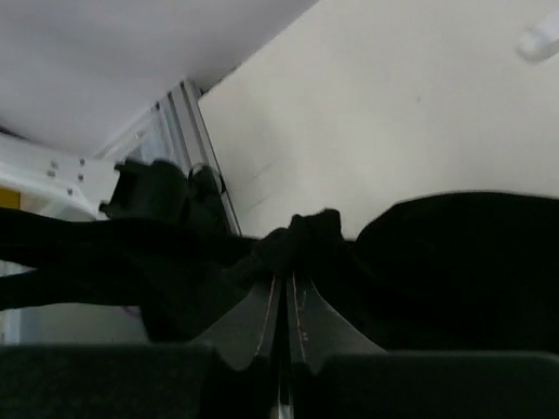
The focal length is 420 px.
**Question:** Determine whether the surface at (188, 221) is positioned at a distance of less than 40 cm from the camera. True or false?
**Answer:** false

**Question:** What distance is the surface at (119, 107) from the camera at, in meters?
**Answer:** roughly 0.737 m

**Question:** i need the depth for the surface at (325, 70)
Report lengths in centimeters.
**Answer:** roughly 56.7 cm

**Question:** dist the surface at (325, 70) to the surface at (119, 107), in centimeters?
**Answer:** roughly 37.9 cm

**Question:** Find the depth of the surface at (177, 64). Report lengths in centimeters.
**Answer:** roughly 70.9 cm

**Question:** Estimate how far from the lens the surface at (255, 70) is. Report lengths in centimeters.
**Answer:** roughly 64.6 cm

